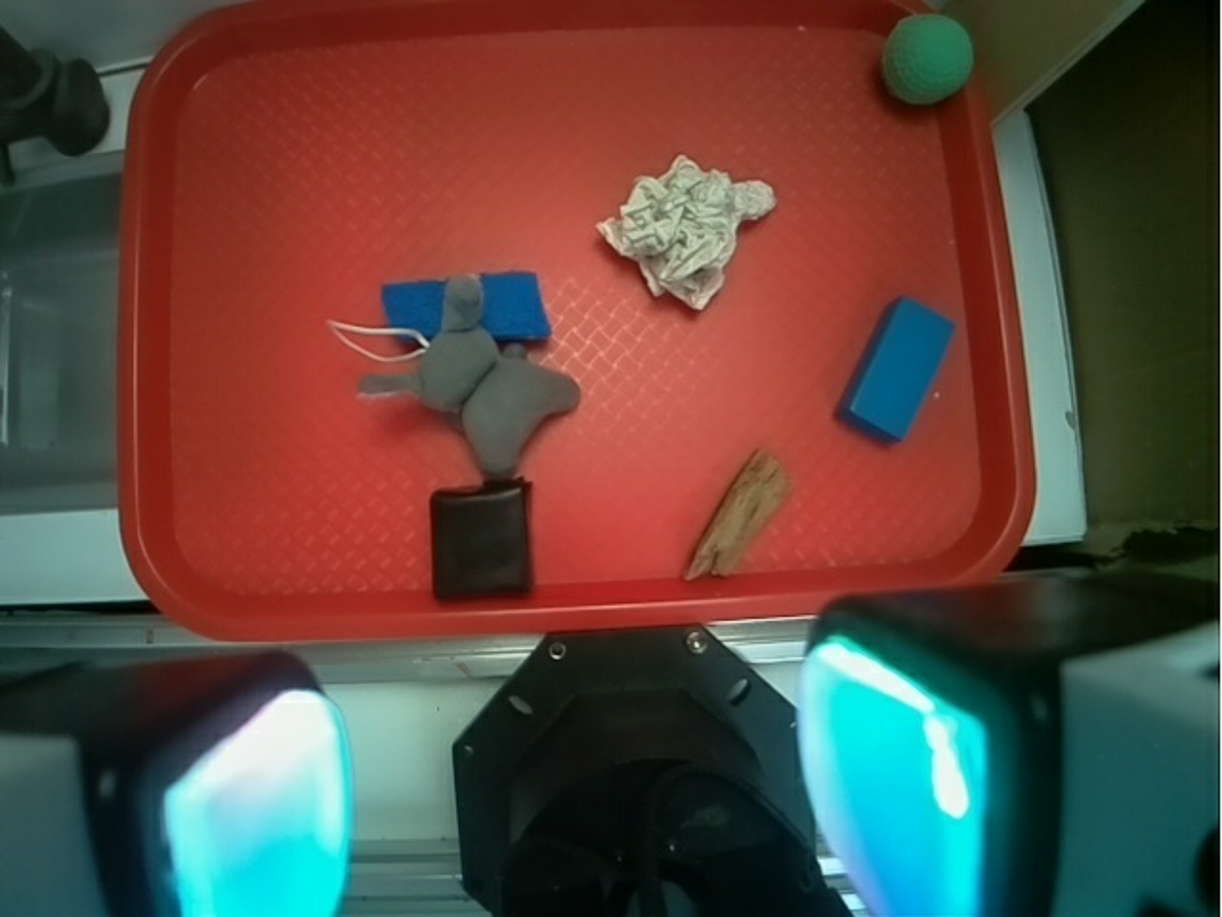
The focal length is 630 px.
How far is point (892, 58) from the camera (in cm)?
28.0
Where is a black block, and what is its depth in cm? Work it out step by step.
Pixel: (480, 541)
Edges: (479, 485), (482, 596)
Apparent span = sqrt((482 - 479)^2 + (596 - 485)^2) = 111 px
True span: about 4.6 cm
Depth = focal length * true span / apparent span = 630 * 4.6 / 111 = 26.1 cm
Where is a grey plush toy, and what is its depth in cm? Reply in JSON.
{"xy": [480, 390], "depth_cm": 25.7}
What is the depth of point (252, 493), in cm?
27.8
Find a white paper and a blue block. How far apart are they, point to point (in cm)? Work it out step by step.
White paper: pixel (684, 224), depth: about 26.9 cm
Blue block: pixel (896, 367), depth: about 27.5 cm
Offset across the image: about 11.3 cm
Depth offset = 27.5 - 26.9 = 0.6 cm
Distance = sqrt(offset across the image^2 + depth offset^2) = sqrt(11.3^2 + 0.6^2) = 11.3 cm
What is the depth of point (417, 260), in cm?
28.6
